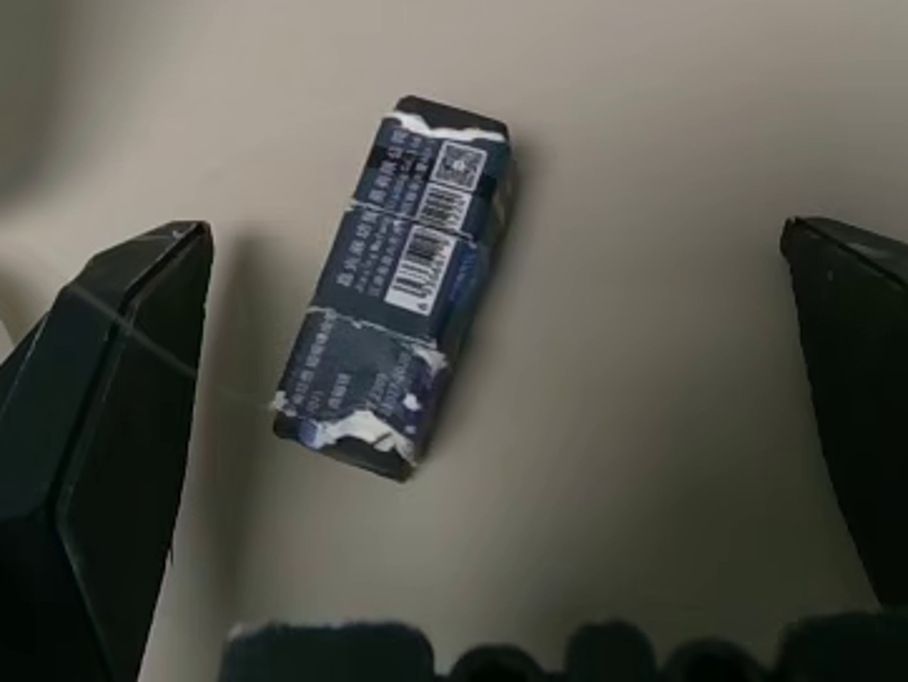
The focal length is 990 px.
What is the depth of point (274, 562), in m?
0.12
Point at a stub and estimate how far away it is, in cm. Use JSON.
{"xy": [405, 274], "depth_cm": 11.7}
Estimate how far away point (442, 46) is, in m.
0.14
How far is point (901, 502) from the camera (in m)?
0.09
